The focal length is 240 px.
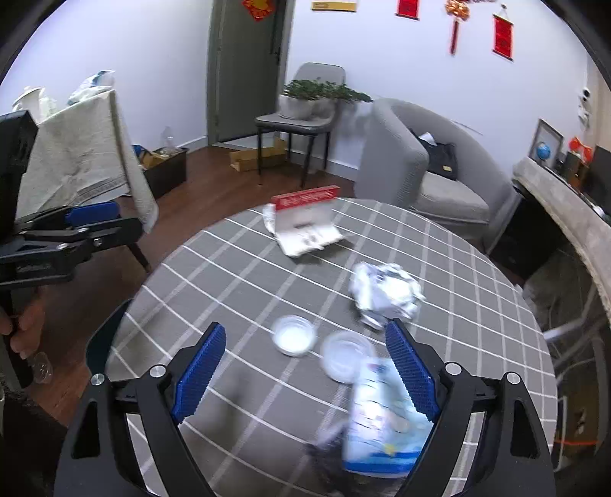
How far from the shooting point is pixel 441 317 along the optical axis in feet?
0.66

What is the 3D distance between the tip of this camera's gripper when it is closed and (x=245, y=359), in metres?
0.07

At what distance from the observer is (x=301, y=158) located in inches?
67.70

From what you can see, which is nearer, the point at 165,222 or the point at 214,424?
the point at 214,424

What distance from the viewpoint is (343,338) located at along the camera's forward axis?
6.83 inches

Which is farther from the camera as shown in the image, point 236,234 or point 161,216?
point 161,216

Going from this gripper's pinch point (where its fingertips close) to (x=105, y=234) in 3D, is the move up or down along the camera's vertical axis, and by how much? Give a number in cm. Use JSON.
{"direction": "up", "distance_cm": 5.1}

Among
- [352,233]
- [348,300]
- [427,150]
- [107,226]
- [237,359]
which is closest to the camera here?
[107,226]

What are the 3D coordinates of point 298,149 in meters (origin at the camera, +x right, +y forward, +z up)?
(-0.047, 1.686, 0.843)

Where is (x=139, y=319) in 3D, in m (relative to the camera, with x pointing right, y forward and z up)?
(-0.146, 0.165, -0.054)

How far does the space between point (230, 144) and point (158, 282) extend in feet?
7.62

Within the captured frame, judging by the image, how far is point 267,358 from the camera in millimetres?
162

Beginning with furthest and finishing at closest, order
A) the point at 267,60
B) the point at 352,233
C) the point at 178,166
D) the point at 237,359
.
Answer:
the point at 267,60, the point at 178,166, the point at 352,233, the point at 237,359

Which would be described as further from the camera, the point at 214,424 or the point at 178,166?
the point at 178,166

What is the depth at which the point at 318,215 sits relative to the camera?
0.27 m

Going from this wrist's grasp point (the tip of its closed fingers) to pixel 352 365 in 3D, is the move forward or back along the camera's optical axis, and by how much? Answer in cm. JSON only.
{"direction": "forward", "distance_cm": 3.2}

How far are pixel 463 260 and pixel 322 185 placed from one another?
134.9cm

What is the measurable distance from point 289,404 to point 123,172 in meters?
0.64

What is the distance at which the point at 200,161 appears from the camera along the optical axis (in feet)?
5.76

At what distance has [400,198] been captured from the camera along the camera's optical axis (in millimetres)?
815

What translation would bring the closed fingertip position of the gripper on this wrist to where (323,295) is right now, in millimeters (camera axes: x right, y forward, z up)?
(16, 82, 3)

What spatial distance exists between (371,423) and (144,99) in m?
2.15

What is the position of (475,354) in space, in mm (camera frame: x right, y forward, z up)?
(167, 171, -94)

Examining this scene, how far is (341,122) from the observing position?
1.44m

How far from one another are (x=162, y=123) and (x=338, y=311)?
7.019ft

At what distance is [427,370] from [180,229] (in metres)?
1.23

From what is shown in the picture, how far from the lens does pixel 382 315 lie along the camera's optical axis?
0.18 meters
